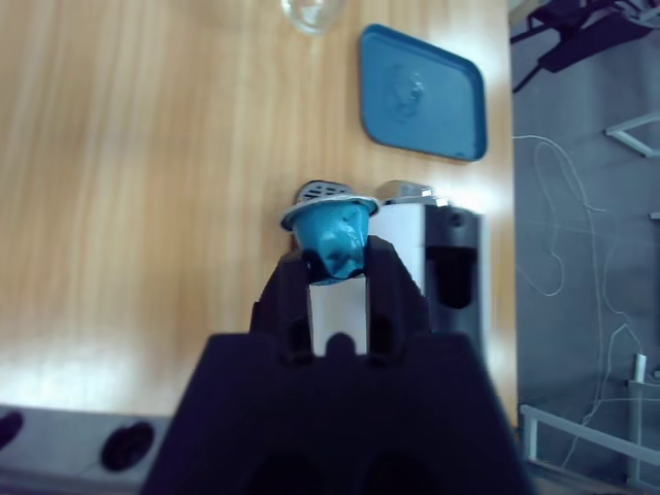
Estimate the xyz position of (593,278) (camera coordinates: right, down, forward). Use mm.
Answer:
(1699, 111, 2022)

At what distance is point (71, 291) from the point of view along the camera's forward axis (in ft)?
0.886

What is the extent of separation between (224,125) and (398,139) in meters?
0.236

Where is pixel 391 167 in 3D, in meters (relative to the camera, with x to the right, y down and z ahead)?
(0.075, -0.134, 0.433)

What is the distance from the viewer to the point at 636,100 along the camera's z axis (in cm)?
250.5

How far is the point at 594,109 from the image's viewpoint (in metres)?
2.176

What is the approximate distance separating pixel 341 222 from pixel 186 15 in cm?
37.1

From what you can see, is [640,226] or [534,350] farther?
[640,226]

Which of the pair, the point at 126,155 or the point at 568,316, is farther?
the point at 568,316

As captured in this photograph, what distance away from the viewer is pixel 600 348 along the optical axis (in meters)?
2.016

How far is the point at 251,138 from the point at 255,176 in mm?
44

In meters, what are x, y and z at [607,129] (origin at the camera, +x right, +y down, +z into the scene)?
(2.013, -0.993, 2.237)

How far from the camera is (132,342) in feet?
0.945

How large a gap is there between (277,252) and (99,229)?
169mm

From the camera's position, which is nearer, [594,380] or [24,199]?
[24,199]

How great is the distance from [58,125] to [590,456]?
2.813 meters

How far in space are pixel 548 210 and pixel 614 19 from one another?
1.006 m

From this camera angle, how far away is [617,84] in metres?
2.367

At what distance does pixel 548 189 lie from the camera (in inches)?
73.36

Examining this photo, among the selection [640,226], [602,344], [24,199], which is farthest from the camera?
[640,226]

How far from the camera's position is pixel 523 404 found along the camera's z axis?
162.7 centimetres

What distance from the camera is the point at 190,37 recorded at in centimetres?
32.6

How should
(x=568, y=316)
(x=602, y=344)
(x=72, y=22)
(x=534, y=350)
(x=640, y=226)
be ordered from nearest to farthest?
1. (x=72, y=22)
2. (x=534, y=350)
3. (x=568, y=316)
4. (x=602, y=344)
5. (x=640, y=226)
